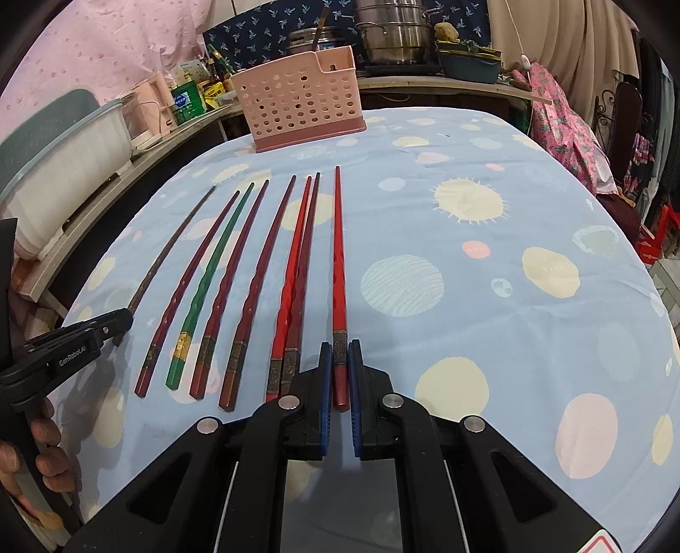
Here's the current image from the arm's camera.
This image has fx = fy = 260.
depth of the bright red chopstick located at (339,255)
Use mm. A rough figure will do.
Answer: 174 millimetres
depth of the spot at (341,122)
Use mm. A rough figure will do.
Answer: 347 millimetres
depth of the basket located at (300,113)
Use mm. A rough figure will do.
Answer: 334 millimetres
depth of the spot at (443,339)
Use mm. A rough figure will do.
Answer: 124 millimetres
depth of the spot at (556,176)
Use mm. A rough figure will do.
Answer: 206 millimetres
depth of the spot at (182,313)
Use mm. A rough figure will do.
Answer: 171 millimetres
please estimate depth for the spot at (239,344)
Use mm. A rough figure will do.
Answer: 141 millimetres
